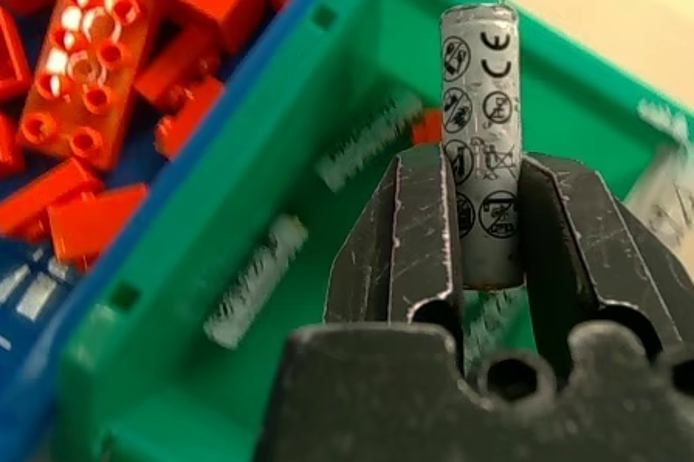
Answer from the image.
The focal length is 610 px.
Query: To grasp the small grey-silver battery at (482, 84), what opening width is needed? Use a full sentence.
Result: In reality, the small grey-silver battery at (482, 84) is 13 millimetres wide.
